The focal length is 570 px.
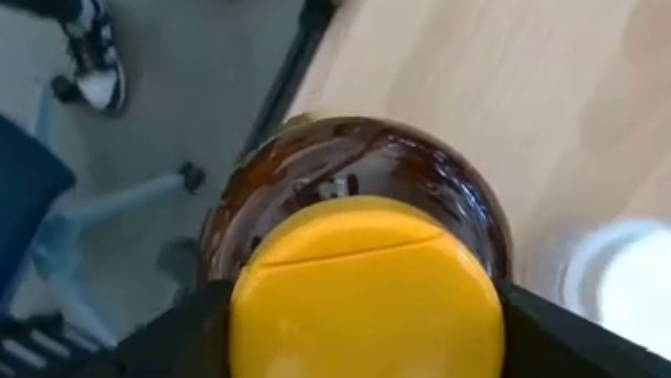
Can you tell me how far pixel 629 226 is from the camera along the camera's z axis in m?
0.20

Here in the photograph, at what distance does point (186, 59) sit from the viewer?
1.28 metres

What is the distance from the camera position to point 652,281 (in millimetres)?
166

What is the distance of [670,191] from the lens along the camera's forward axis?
0.840 ft

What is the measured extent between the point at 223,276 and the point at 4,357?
18.81 inches

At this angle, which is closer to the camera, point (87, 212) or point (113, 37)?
point (87, 212)

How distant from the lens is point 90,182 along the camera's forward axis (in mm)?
1289

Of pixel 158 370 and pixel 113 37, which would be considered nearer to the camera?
pixel 158 370

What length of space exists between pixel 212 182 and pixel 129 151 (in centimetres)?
21.2

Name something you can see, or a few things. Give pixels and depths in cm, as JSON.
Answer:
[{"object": "amber bottle", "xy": [359, 279], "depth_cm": 8.9}]

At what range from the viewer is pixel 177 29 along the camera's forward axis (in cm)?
129.0

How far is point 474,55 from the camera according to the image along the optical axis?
27.3 cm

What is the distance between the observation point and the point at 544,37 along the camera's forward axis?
26.9cm

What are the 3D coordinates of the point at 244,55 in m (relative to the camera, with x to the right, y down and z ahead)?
(-0.202, -0.294, 1.266)

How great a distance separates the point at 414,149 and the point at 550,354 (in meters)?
0.05

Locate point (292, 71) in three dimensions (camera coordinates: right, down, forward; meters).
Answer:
(-0.032, -0.087, 0.427)

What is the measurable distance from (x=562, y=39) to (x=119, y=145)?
46.54 inches

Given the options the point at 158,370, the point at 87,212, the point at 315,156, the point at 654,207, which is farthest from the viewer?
the point at 87,212
